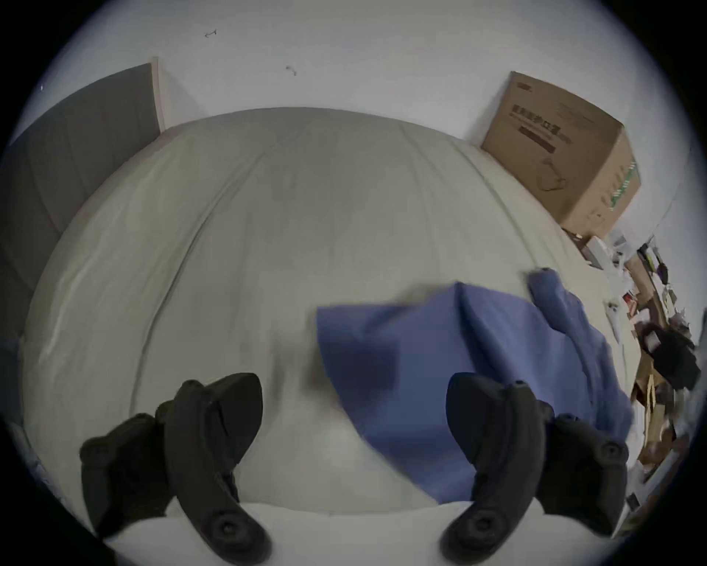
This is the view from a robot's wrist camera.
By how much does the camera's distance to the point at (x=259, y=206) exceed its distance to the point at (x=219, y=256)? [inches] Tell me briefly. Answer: The point at (x=259, y=206) is farther by 1.8 inches.
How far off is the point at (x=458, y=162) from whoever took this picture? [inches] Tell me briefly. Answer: 18.1 inches from the camera.
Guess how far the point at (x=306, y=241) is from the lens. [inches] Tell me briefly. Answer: Its depth is about 7.8 inches.
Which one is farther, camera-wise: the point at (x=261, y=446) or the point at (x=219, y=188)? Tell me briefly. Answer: The point at (x=219, y=188) is the more distant one.
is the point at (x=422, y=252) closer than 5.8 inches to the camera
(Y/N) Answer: N
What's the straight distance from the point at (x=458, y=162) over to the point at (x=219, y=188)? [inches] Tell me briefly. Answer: Estimated: 21.9 inches.
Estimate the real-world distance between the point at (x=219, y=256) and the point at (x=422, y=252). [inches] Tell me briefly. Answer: roughly 8.1 inches
